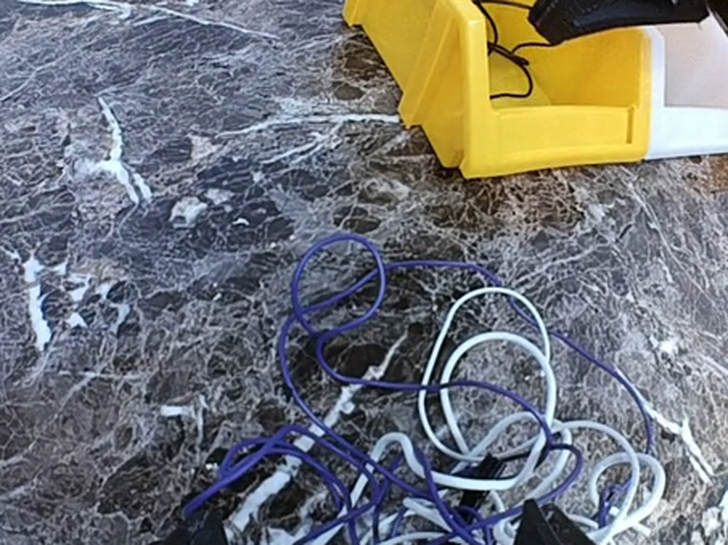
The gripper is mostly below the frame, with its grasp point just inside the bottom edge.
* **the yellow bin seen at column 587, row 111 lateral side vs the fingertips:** right
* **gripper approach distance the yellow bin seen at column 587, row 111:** 189 millimetres
